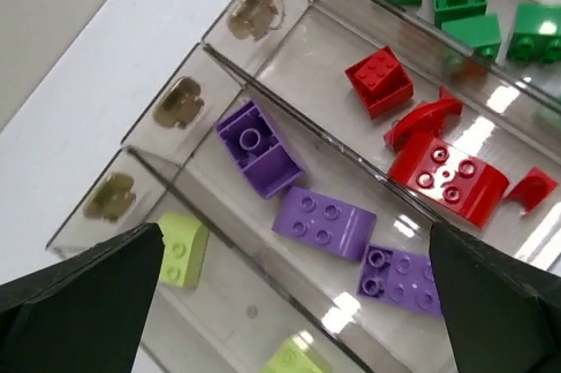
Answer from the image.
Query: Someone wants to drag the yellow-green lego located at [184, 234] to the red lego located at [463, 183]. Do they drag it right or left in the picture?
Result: Right
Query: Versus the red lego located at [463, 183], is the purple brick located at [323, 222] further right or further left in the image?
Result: Left
